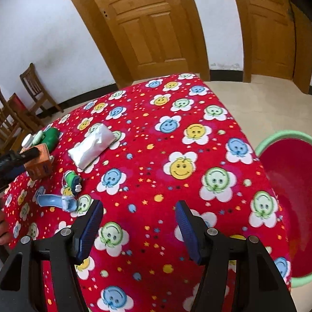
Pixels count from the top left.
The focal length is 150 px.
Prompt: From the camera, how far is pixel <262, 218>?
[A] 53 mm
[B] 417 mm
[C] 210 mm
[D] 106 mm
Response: D

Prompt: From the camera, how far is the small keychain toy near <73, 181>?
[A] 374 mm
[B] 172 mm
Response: B

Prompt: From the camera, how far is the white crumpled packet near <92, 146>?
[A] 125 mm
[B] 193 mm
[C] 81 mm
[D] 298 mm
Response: B

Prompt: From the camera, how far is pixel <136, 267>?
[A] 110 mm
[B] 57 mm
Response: A

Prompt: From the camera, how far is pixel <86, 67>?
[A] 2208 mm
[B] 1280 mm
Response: B

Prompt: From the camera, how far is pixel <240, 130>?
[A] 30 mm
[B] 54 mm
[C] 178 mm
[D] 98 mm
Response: C

